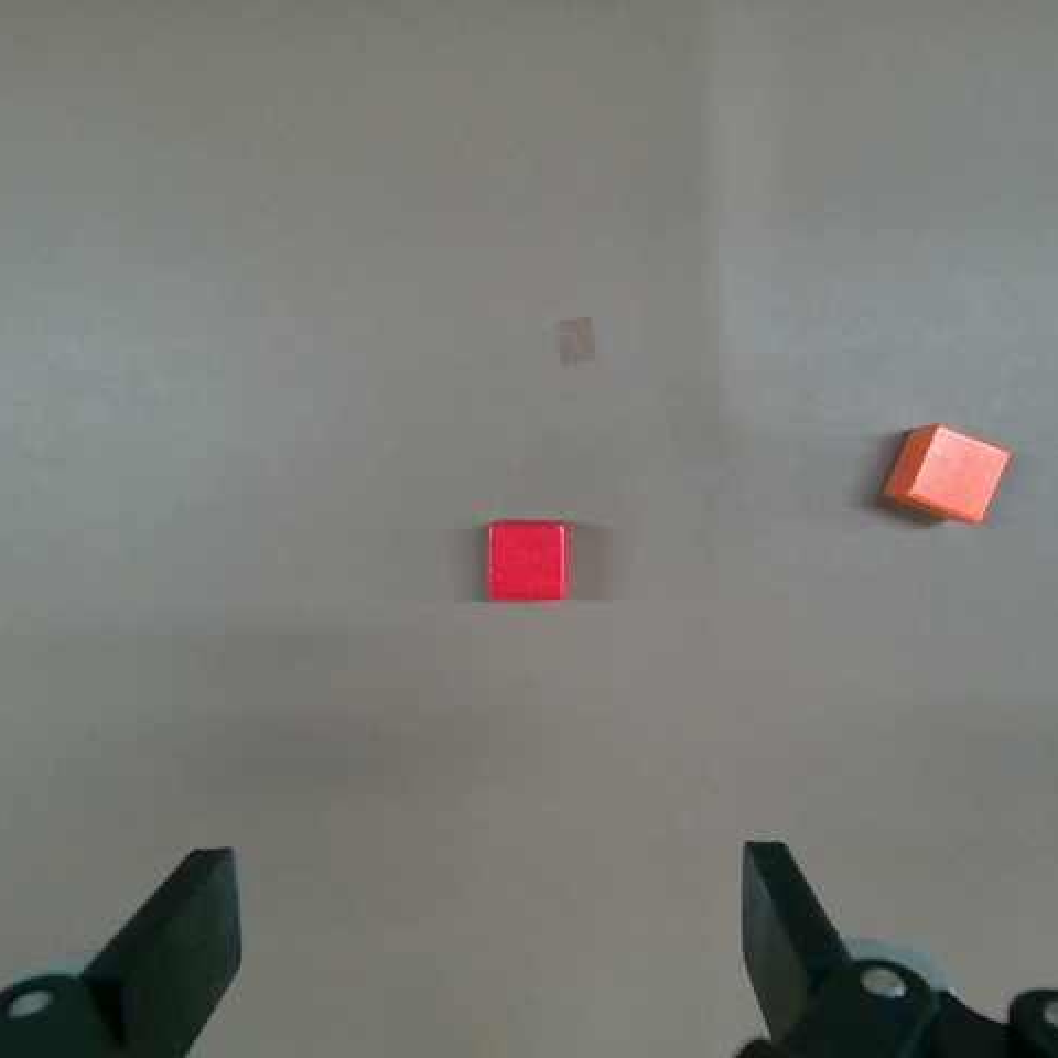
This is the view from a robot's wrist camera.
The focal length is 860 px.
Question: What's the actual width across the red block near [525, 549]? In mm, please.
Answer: Around 50mm.

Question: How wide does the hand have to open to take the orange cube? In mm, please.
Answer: Around 60mm.

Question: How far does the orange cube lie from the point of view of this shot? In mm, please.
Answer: Around 534mm.

